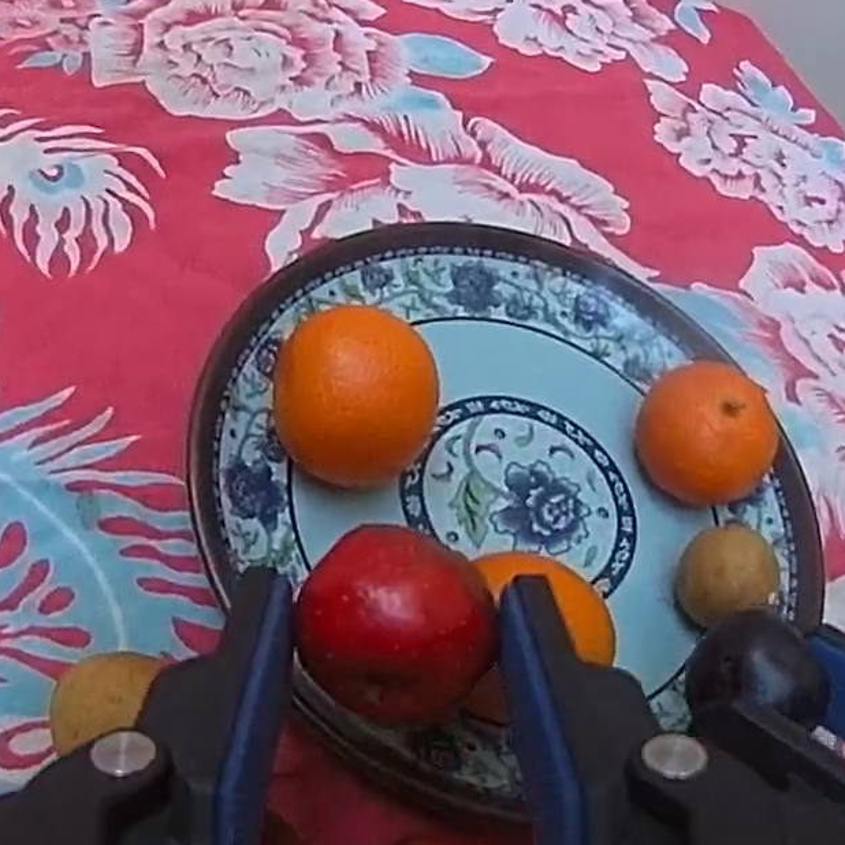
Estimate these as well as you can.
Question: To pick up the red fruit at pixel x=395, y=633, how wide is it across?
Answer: 2.9 cm

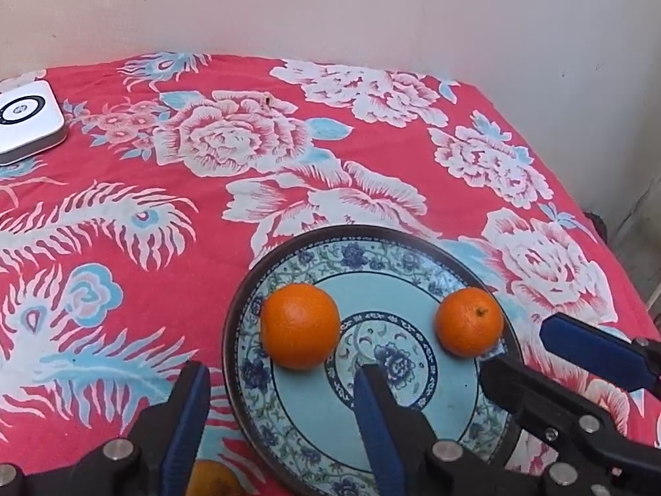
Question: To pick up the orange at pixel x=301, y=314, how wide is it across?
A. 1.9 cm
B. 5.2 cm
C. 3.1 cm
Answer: C.

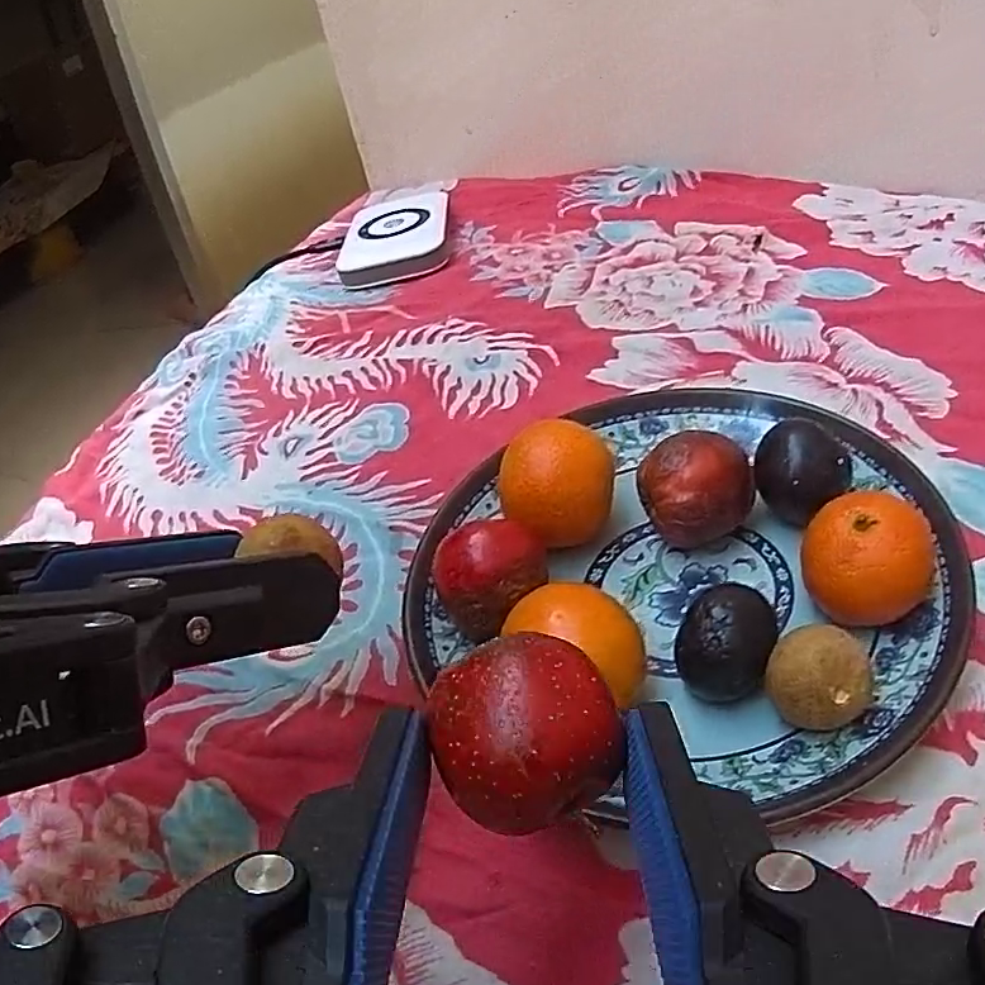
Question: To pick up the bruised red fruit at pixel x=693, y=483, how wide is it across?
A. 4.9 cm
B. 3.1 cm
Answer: B.

